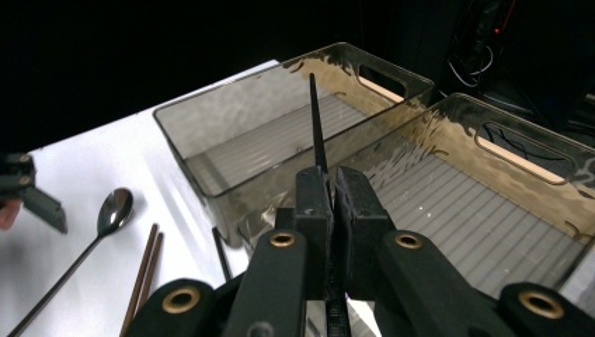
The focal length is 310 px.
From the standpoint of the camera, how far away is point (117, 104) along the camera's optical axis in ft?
2.613

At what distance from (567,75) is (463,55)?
417 millimetres

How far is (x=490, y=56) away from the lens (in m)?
1.366

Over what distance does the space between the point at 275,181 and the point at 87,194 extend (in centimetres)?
23.7

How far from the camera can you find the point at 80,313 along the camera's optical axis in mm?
247

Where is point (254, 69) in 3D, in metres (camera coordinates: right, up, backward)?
(-0.073, 0.170, -0.523)

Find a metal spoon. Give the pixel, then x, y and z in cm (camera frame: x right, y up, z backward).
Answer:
[111,211], at (-18.2, -4.2, -29.7)

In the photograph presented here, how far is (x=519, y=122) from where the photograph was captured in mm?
271

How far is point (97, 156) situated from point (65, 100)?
464 mm

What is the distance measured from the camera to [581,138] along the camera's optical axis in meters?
1.192

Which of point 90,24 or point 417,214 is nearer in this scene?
point 417,214

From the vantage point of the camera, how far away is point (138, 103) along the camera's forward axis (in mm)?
833

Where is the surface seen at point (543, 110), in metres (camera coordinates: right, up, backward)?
(1.017, 0.241, -1.249)

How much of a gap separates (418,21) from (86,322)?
132.3cm

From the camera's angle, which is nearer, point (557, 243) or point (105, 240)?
point (557, 243)

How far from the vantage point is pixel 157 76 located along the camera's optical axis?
83.8 centimetres

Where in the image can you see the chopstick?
(316, 120)

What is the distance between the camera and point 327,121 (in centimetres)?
40.6

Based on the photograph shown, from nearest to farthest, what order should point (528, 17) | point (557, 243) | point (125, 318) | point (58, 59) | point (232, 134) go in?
point (125, 318), point (557, 243), point (232, 134), point (58, 59), point (528, 17)
